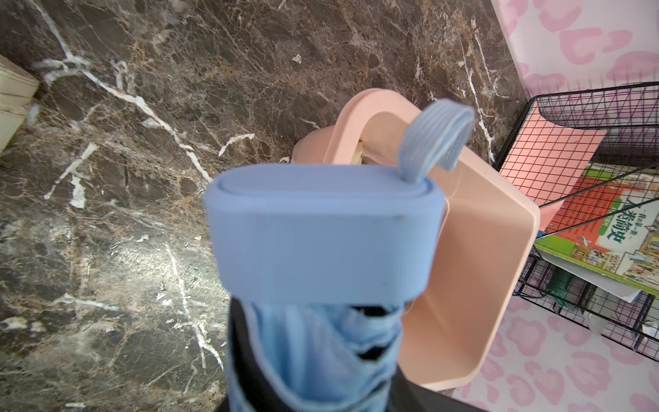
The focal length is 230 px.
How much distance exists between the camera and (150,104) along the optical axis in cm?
20.3

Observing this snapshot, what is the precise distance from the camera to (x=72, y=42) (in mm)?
174

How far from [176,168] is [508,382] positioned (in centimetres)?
86.8

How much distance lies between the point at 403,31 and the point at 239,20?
0.670 feet

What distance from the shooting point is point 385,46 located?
291 mm

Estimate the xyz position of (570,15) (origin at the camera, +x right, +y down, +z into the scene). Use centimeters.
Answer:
(37.1, -26.5, 34.3)

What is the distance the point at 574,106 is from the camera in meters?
0.433

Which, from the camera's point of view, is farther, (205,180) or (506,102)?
(506,102)

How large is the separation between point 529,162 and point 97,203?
669mm

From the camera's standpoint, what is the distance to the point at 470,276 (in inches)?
11.75

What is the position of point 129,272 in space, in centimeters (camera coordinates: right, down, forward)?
(-18.6, 6.1, 22.3)

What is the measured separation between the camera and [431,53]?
1.067 feet

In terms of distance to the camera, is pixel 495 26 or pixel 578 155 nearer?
pixel 495 26

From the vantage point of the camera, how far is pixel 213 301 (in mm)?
265

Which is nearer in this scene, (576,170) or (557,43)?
(557,43)

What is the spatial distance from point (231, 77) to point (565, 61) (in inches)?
21.56

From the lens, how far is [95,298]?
21.5 centimetres
